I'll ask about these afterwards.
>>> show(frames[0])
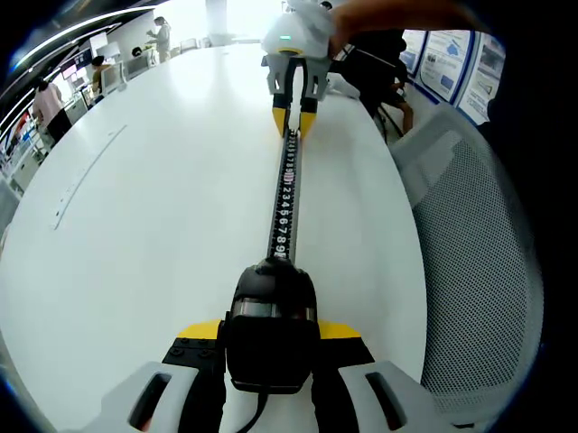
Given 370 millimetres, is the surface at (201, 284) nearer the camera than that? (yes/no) yes
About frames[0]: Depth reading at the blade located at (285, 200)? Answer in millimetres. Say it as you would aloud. two hundred nine millimetres
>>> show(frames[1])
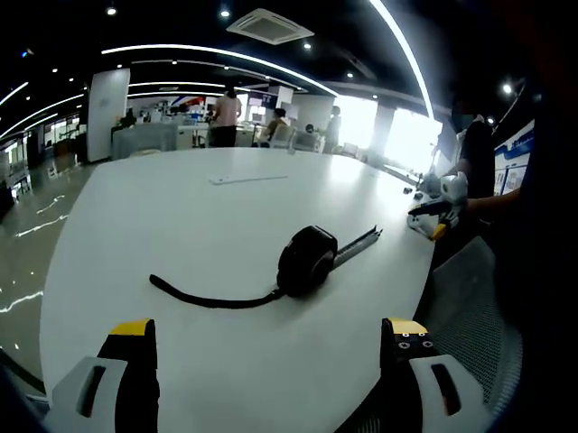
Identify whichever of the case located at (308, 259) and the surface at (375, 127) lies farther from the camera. the surface at (375, 127)
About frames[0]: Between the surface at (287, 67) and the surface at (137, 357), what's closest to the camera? the surface at (137, 357)
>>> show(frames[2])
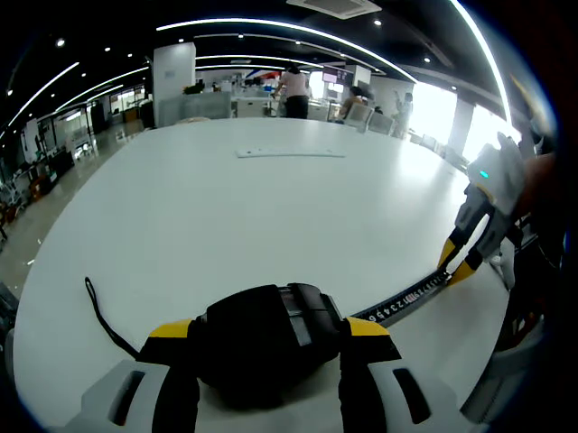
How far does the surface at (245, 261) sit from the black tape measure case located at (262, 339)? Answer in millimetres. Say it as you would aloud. one hundred thirty-nine millimetres
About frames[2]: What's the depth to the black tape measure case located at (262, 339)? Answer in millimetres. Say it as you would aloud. sixty-one millimetres
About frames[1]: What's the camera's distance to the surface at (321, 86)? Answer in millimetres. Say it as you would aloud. four thousand five hundred twenty millimetres
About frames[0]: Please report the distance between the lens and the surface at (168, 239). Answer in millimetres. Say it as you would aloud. one hundred eighty-six millimetres
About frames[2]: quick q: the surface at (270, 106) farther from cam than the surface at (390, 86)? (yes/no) no
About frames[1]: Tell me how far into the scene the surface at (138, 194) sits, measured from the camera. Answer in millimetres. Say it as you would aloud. four hundred twelve millimetres
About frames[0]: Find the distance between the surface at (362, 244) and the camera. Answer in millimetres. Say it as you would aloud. one hundred ninety-eight millimetres
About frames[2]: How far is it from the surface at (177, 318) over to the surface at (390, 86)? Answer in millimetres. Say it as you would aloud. six thousand two hundred seventy-one millimetres
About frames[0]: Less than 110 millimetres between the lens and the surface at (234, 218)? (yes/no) no
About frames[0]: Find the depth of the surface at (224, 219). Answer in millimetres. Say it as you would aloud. two hundred two millimetres
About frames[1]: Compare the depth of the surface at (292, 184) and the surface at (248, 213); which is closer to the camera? the surface at (248, 213)
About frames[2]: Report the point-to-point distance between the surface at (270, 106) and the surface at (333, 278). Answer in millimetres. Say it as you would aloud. three thousand five hundred eighty-four millimetres
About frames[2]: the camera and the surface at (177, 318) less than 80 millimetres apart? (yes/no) no
